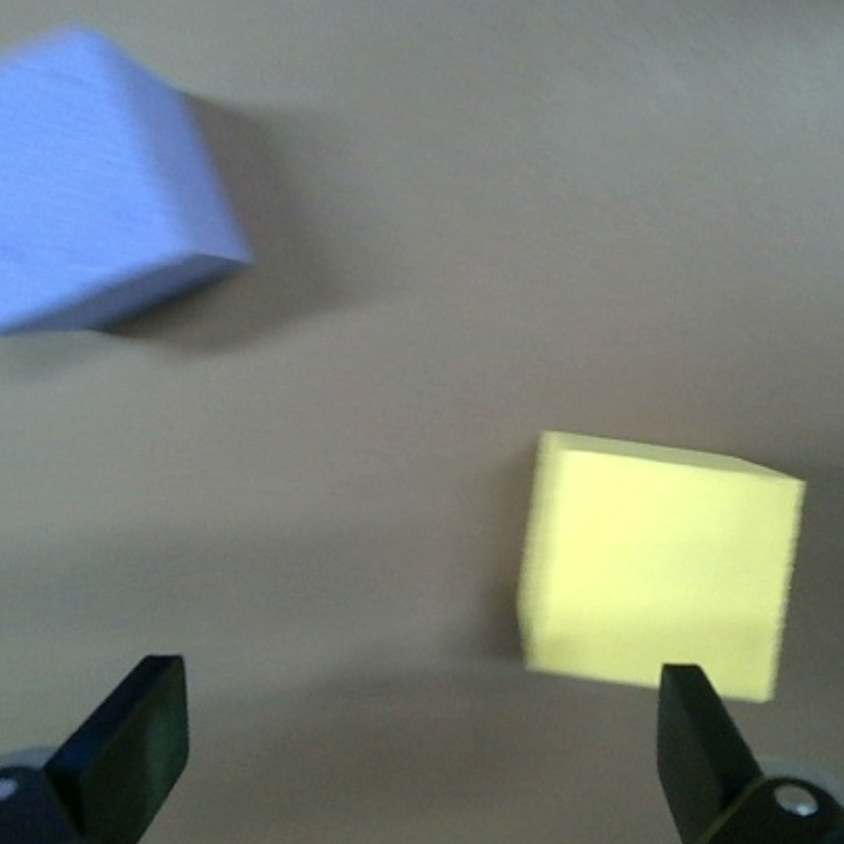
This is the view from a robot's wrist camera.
<question>Give the end-effector-frame move to the light blue block at 61,193, all three parts.
(1) 9.1 cm to the left; 10.9 cm up; 4.0 cm forward (2) 9.1 cm to the right; 10.9 cm up; 4.0 cm forward (3) 9.1 cm to the left; 10.9 cm down; 4.0 cm forward (4) 9.1 cm to the right; 10.9 cm down; 4.0 cm forward</question>
<answer>(1) 9.1 cm to the left; 10.9 cm up; 4.0 cm forward</answer>
<question>Tell me whether the yellow block at 660,554 is left or right of the end effector.
(1) left (2) right</question>
<answer>(2) right</answer>
<question>Estimate how much forward motion is left before the fingertips draw level with the yellow block at 660,554.
(1) 2.1 cm (2) 3.8 cm</question>
<answer>(2) 3.8 cm</answer>
